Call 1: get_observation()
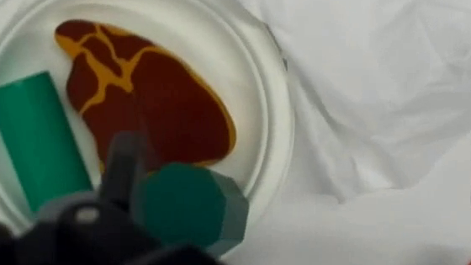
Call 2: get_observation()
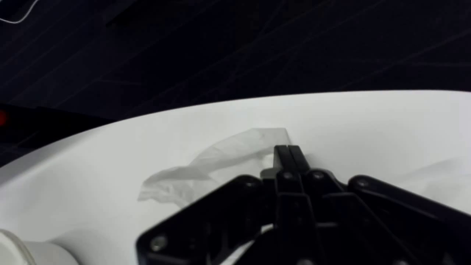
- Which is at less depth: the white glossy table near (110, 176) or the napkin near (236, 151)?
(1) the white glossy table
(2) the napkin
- (2) the napkin
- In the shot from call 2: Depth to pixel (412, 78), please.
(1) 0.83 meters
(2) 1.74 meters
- (1) 0.83 meters
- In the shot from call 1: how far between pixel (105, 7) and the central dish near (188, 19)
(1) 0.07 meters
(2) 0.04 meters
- (2) 0.04 meters
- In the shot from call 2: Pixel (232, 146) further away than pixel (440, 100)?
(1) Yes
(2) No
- (1) Yes
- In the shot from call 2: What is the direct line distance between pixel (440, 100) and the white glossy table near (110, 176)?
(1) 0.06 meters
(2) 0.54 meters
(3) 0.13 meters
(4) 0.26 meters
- (4) 0.26 meters
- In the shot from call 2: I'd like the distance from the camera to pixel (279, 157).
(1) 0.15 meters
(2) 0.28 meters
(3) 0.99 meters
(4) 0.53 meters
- (1) 0.15 meters
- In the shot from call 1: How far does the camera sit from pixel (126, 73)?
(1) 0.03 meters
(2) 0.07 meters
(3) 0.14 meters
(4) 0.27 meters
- (4) 0.27 meters
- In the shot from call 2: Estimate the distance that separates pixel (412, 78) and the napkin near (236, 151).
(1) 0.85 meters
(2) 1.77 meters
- (1) 0.85 meters
